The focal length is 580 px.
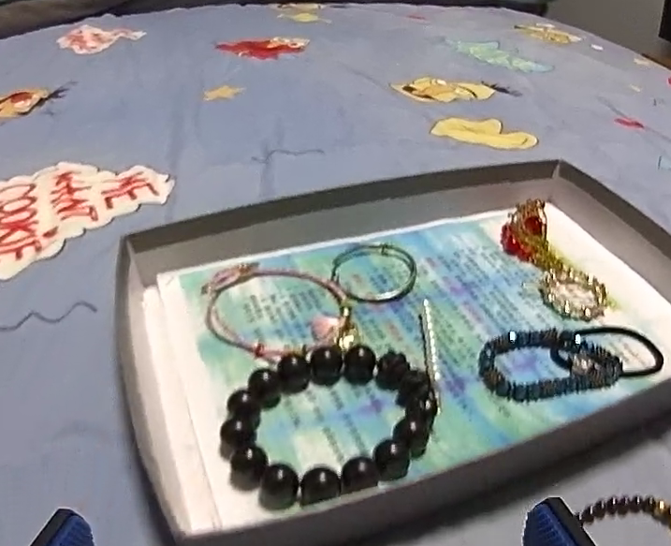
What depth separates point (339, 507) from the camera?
16.3cm

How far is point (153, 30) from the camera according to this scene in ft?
2.84

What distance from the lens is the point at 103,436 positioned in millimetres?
220

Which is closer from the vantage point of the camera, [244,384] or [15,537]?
[15,537]

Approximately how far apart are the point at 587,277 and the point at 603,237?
0.167ft

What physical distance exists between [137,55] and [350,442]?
68.8cm

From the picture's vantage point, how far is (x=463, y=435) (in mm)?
225

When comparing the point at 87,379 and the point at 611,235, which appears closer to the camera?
the point at 87,379

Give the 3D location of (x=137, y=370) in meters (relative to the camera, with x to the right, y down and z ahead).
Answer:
(-0.083, 0.039, 0.228)

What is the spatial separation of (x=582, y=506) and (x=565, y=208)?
0.773 ft

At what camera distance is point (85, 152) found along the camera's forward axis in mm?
457

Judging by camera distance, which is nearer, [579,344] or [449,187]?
[579,344]

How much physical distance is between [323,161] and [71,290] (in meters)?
0.22

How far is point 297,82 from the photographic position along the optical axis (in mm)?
616

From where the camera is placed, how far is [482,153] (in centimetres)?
46.9

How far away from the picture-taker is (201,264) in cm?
31.6

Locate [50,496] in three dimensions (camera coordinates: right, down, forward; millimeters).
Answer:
(-111, 84, 192)
